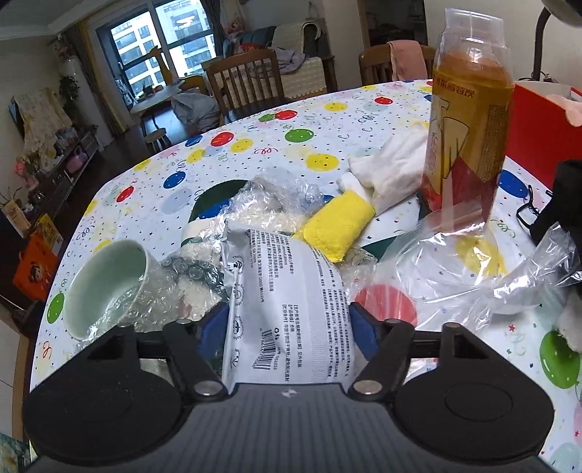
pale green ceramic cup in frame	1
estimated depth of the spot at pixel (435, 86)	14.6 centimeters
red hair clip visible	0
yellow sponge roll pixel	(338, 226)
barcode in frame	1
